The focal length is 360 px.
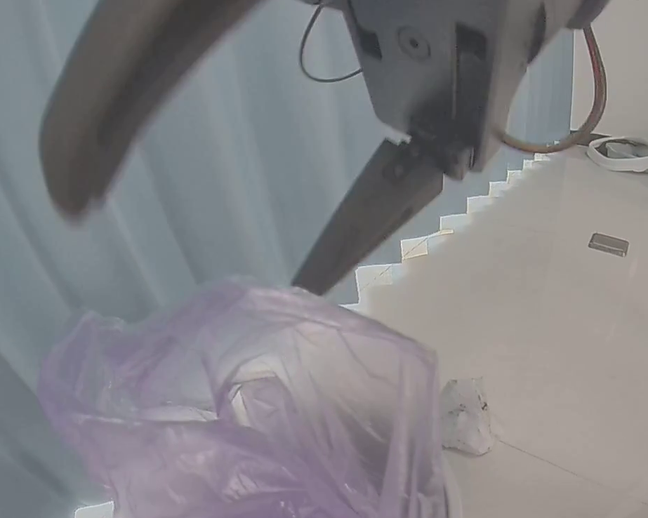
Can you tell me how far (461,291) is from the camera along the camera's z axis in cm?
81.6

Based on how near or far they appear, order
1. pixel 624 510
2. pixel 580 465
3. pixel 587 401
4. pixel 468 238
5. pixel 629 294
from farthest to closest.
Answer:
pixel 468 238 → pixel 629 294 → pixel 587 401 → pixel 580 465 → pixel 624 510

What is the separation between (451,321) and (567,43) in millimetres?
1677

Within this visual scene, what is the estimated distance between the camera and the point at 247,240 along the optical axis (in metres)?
0.587

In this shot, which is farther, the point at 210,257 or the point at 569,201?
the point at 569,201

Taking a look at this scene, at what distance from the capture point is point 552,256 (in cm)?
87.9

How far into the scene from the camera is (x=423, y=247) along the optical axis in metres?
1.027

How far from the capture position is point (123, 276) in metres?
0.469

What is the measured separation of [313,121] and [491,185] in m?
0.974

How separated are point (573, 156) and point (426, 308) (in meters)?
1.512

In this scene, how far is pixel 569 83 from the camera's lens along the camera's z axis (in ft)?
5.213

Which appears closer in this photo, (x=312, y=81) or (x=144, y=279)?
(x=144, y=279)

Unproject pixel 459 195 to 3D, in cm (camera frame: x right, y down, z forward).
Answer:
(43.5, -22.2, 116.9)

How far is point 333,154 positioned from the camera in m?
0.673

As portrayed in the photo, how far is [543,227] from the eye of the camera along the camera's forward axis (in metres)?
1.023

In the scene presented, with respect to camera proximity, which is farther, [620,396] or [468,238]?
[468,238]

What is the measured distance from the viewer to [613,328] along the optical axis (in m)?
0.611

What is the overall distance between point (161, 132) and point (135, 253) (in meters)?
0.174

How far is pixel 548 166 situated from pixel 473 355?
51.97 inches

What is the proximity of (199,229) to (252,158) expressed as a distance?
16.3 centimetres

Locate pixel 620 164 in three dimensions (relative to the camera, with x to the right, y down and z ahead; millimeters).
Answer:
(1336, -528, 1391)

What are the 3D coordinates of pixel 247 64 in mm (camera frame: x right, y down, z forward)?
(-128, -320, 588)

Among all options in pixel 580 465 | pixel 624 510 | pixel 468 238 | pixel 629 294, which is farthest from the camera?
pixel 468 238
